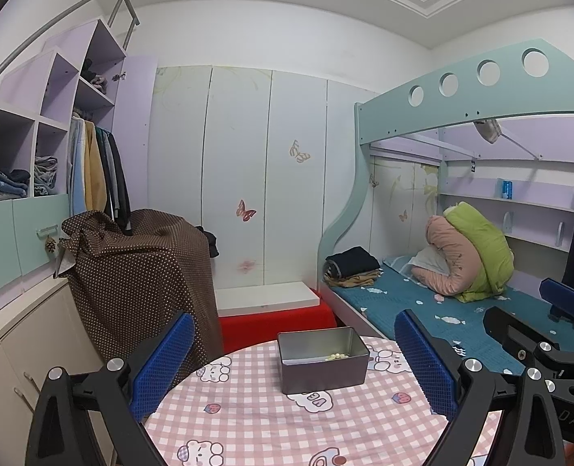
Query: From this vantage point, how far off is point (x=277, y=408)?
[a] 1.35 m
[b] 2.78 m
[c] 0.32 m
[d] 0.66 m
Result: c
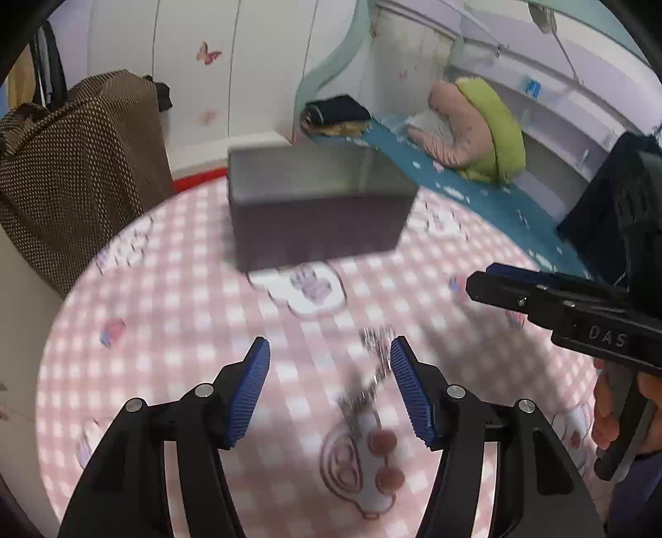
Query: From this vantage point, how far off is point (x=449, y=175)?
[a] 1.78 m
[b] 2.79 m
[c] 1.13 m
Result: c
